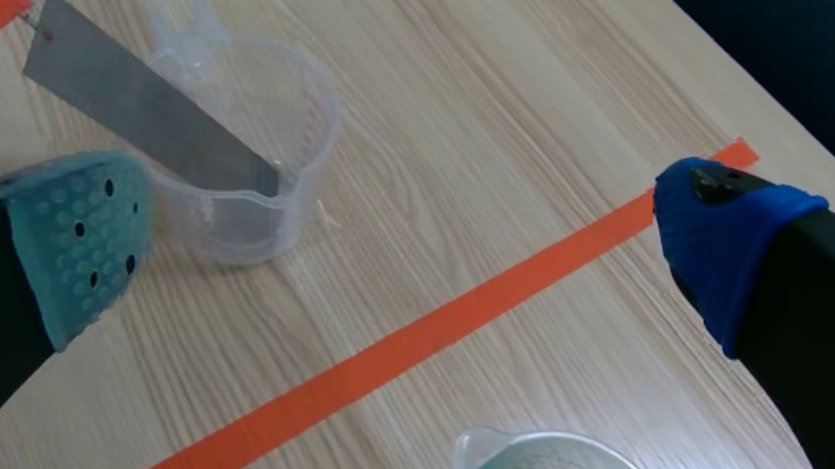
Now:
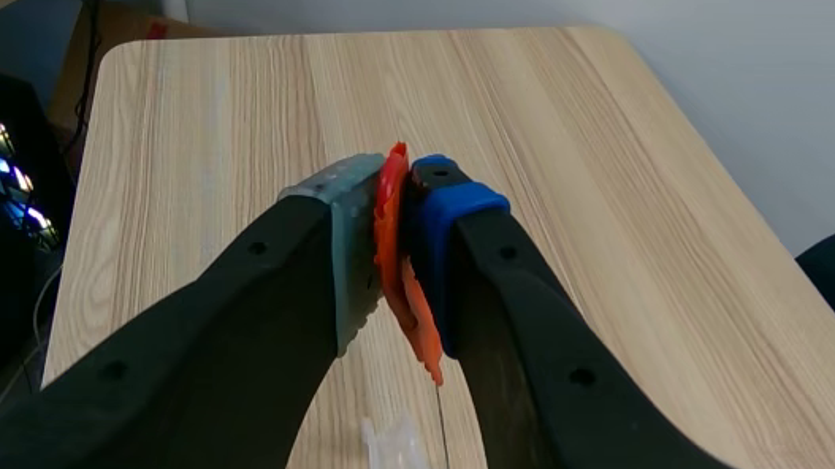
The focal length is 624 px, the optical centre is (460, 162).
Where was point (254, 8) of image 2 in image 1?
out of view
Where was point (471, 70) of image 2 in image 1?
out of view
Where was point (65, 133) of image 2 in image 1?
out of view
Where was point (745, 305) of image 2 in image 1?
out of view
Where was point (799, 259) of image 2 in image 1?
out of view
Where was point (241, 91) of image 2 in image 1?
out of view
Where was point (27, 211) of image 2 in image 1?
out of view
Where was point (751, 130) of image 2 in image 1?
out of view
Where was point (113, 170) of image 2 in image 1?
out of view
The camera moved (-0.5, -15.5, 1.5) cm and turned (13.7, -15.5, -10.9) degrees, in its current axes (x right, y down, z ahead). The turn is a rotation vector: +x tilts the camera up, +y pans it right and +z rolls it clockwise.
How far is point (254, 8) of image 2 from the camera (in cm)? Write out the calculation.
In image 1: out of view, so can't triangulate
Estimated depth ≈ 95.4 cm
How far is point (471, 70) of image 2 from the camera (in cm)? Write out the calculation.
In image 1: out of view, so can't triangulate
Estimated depth ≈ 68.5 cm
